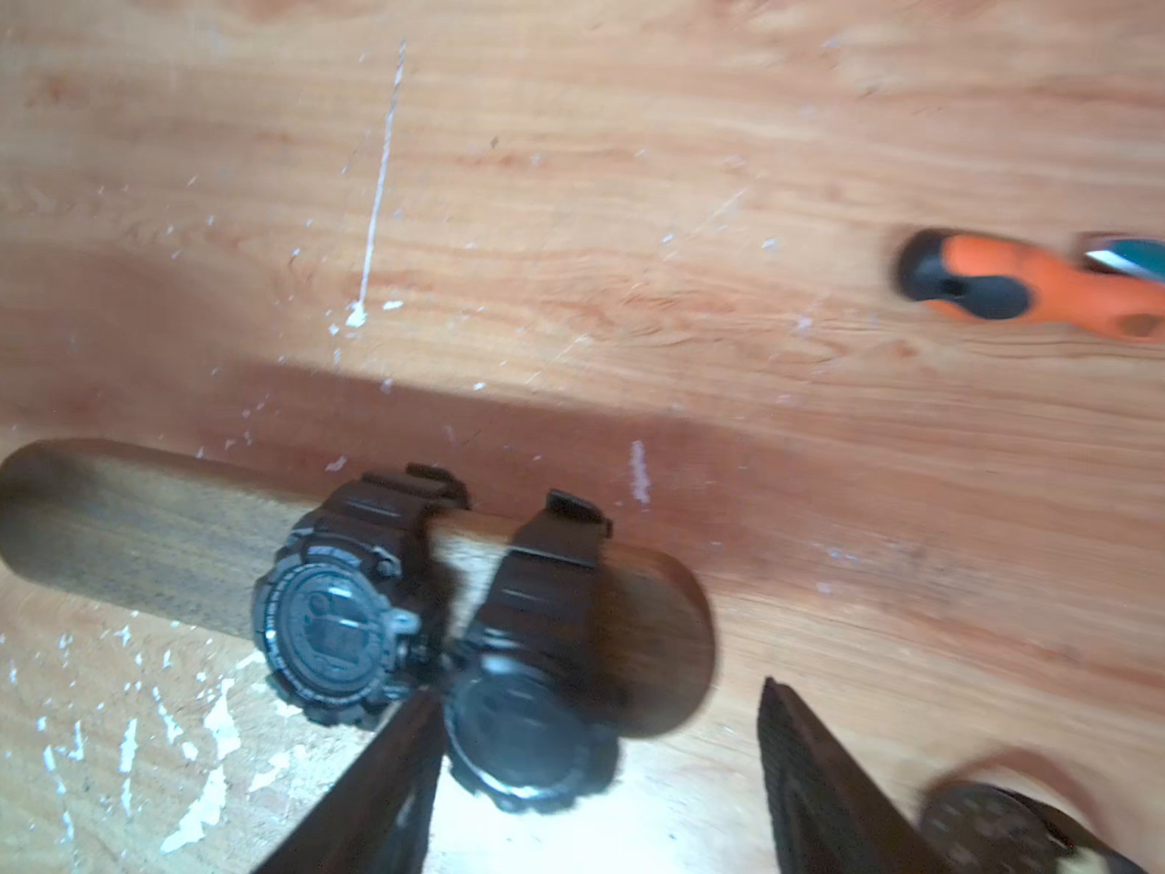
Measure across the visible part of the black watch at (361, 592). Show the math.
Real size ≈ 5.1 cm
Edge pixels: (266, 574), (445, 608)
Apparent size = √((445 - 266)² + (608 - 574)²) = 182 px
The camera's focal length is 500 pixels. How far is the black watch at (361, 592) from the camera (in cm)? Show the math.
Depth = focal length · real size / apparent size = 500 · 5.1 / 182 = 14.0 cm
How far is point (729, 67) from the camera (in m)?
0.277
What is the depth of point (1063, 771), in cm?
19.1
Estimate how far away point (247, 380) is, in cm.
27.2
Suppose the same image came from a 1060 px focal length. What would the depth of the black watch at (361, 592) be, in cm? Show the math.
Depth = focal length · real size / apparent size = 1060 · 5.1 / 182 = 29.7 cm
